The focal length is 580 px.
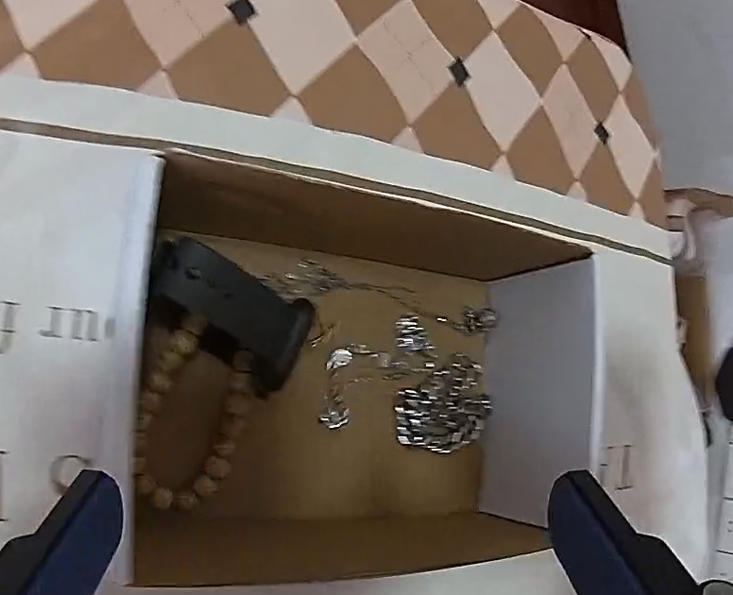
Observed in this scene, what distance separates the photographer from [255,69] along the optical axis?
242 mm

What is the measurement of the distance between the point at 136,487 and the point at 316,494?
2.98 inches

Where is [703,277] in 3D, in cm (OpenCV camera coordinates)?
(54.0, -3.5, 81.7)

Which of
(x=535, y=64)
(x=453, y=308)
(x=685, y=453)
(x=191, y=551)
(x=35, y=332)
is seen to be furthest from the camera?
(x=685, y=453)

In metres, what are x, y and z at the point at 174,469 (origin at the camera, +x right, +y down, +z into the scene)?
(-0.073, 0.066, 0.206)

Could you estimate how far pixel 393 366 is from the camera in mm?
256

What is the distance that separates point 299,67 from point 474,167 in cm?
10.3

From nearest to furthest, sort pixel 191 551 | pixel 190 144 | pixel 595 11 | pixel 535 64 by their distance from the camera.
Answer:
pixel 191 551, pixel 190 144, pixel 535 64, pixel 595 11

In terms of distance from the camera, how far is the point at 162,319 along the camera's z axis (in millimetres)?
196

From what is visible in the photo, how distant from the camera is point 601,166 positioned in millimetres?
346

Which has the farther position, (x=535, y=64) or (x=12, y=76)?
(x=535, y=64)

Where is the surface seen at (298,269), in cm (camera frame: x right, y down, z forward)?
(-2.8, -1.2, 24.0)

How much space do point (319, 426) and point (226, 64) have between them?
0.531 ft

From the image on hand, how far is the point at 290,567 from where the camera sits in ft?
0.55

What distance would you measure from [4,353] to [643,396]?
35.5 cm

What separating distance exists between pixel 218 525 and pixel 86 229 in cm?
12.5

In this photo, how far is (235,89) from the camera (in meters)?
0.24

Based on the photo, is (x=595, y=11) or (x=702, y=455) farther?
(x=595, y=11)

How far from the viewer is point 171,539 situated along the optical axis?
177 mm

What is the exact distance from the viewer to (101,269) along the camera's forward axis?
0.668 feet

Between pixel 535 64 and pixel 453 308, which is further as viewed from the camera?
pixel 535 64

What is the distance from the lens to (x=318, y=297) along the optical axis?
0.24m

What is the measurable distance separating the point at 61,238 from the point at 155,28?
3.98 inches
